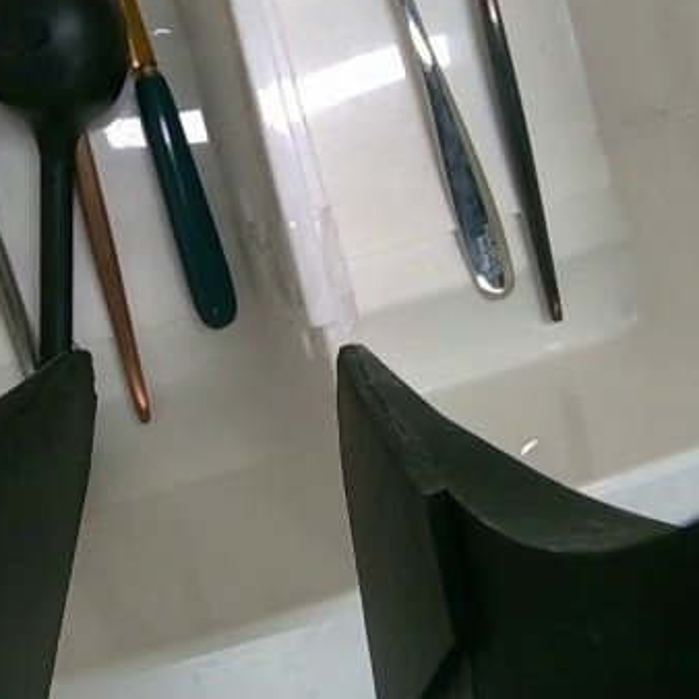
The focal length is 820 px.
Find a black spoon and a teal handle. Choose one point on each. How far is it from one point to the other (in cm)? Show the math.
Black spoon: pixel (54, 38), depth ≈ 23.6 cm
Teal handle: pixel (201, 249), depth ≈ 26.3 cm
Gap across the image ≈ 7.3 cm
Depth gap = 26.3 - 23.6 = 2.7 cm
Total distance = √(gap across the image² + depth gap²) = √(7.3² + 2.7²) = 7.8 cm
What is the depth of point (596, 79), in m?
0.289
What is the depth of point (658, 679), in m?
0.039
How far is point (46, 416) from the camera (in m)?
0.110
